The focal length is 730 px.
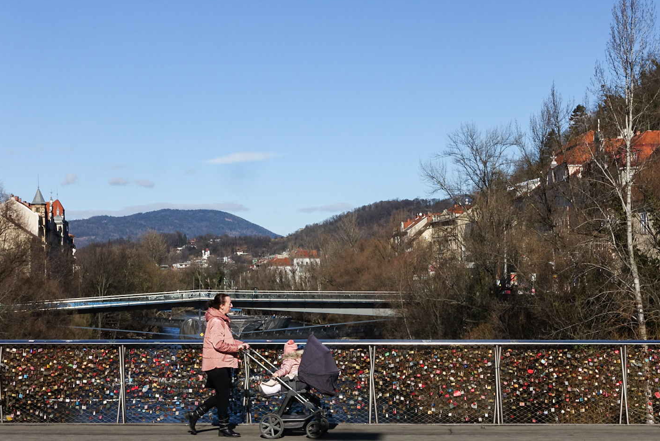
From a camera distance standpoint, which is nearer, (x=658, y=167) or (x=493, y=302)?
(x=658, y=167)

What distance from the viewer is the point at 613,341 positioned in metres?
10.5

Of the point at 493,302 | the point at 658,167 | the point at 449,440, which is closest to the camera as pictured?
the point at 449,440

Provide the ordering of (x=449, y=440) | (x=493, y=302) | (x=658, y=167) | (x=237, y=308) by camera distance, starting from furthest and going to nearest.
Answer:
(x=237, y=308), (x=493, y=302), (x=658, y=167), (x=449, y=440)

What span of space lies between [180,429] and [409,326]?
36584 millimetres

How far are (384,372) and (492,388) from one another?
157cm

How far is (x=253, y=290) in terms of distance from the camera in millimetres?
78703

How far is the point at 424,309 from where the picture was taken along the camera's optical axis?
146 ft

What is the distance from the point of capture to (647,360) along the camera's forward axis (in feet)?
34.9

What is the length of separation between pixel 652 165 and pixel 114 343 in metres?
24.1

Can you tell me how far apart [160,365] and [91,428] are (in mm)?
1251

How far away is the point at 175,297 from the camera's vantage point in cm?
6965

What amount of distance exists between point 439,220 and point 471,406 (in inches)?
1530

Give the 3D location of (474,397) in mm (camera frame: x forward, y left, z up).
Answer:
(10533, -2088, -2563)

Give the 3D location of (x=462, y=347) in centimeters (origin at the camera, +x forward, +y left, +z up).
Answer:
(1065, -194, -186)

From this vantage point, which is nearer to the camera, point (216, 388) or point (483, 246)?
point (216, 388)

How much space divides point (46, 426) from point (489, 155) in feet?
135

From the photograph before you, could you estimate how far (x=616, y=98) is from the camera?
927 inches

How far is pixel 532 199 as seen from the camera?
40982 mm

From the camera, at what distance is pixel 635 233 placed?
88.2ft

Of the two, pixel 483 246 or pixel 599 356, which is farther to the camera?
pixel 483 246

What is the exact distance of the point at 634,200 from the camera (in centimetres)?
2895

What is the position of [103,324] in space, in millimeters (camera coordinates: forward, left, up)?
(74223, 22926, -10486)
